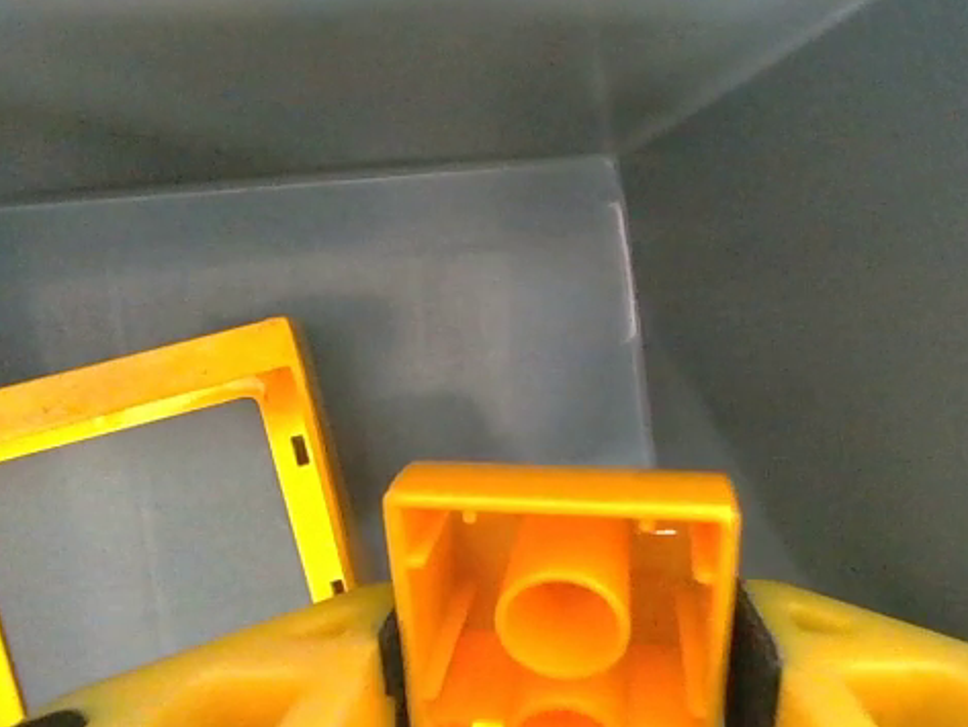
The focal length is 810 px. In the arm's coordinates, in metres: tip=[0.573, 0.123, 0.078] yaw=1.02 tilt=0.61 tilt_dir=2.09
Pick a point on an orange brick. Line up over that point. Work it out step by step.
Orange brick: at (563, 523)
Where the gripper would land: (570, 623)
Error right in the image ≈ -0.005 m
Error up in the image ≈ 0.014 m
Image right, in the arm's axes = (cos(yaw), sin(yaw)) = (cos(1.02), sin(1.02)) = (0.523, 0.852)
Image up, in the arm's axes = (-sin(yaw), cos(yaw)) = (-0.852, 0.523)
Move = error right · image right + error up · image up = -0.005 · (0.523, 0.852) + 0.014 · (-0.852, 0.523) = (-0.015, 0.003) m
Target = tip + move = (0.573, 0.123) + (-0.015, 0.003) = (0.558, 0.126) m
Length of the move = √((-0.015)² + 0.003²) = 0.015 m
Already lined up (within 0.02 m)? 0.015 < 0.02, so yes
